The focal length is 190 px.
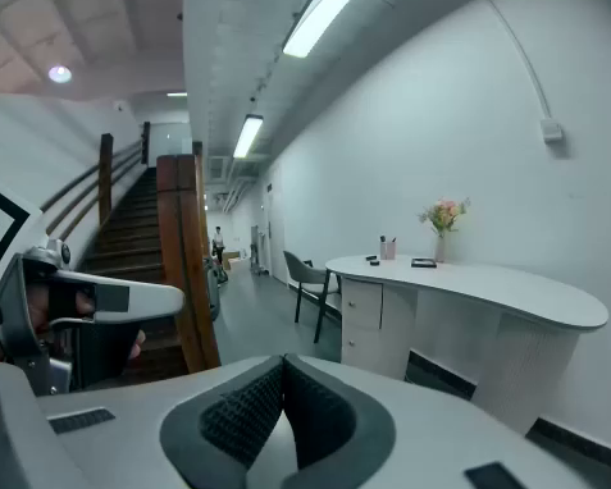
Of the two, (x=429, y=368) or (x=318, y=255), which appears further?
(x=318, y=255)

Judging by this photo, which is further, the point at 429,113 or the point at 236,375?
the point at 429,113

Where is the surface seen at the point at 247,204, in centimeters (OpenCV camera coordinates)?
(-142.3, -102.2, 466.3)

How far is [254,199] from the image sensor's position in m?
4.58

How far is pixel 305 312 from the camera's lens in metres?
2.27

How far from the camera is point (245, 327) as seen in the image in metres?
1.93

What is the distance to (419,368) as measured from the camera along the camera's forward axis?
1103 millimetres

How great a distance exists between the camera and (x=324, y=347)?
1516mm

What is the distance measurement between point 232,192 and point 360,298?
14.223 feet

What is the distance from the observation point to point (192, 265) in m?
0.72

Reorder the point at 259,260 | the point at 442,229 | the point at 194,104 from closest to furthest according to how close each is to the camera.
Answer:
the point at 442,229
the point at 194,104
the point at 259,260

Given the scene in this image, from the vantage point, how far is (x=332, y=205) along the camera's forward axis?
1.97 meters

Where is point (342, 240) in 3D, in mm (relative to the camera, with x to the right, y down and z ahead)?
(357, -44, 1859)

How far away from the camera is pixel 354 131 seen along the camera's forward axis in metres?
1.55

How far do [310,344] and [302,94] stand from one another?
2.86 metres

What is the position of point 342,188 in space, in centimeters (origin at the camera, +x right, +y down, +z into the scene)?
(35.0, -52.0, 179.0)

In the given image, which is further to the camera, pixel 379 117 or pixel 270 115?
pixel 270 115

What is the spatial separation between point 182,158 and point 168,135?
4624mm

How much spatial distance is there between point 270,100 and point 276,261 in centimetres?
277.4

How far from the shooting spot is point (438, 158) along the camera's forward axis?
3.176 feet

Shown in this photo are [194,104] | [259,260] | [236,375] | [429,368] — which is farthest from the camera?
[259,260]

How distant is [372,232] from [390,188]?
361mm

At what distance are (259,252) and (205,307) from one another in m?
3.82
